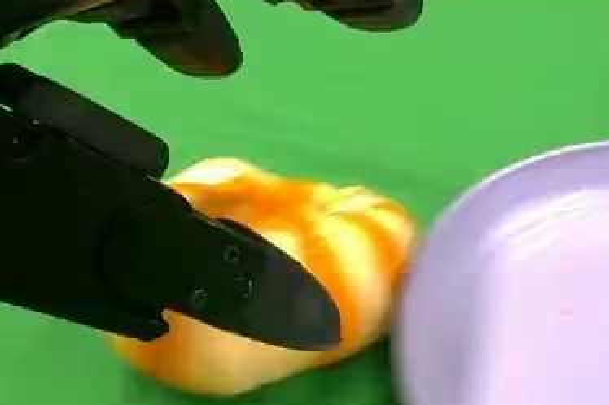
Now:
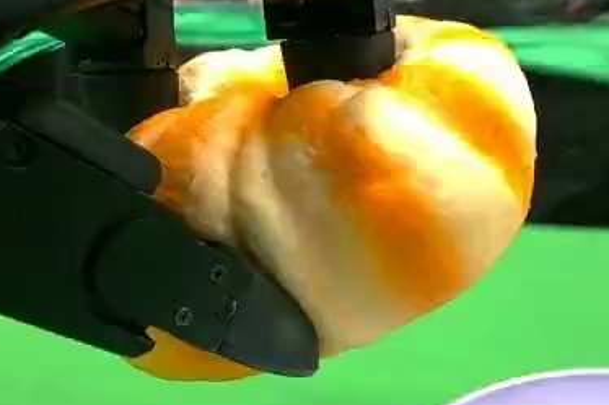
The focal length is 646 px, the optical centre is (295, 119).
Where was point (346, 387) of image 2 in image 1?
[396, 162]
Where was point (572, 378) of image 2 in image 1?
[601, 150]
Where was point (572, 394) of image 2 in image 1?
[599, 163]
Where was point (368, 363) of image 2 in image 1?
[417, 139]
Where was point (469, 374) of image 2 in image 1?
[509, 145]
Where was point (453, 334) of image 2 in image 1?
[497, 108]
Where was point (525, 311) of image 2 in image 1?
[569, 82]
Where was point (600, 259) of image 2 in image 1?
out of view
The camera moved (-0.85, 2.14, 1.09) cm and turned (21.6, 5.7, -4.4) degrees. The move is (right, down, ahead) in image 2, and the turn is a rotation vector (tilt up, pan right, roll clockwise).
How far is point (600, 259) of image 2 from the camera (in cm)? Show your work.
Same point in image 1: out of view, so can't triangulate
Estimated depth ≈ 38.9 cm
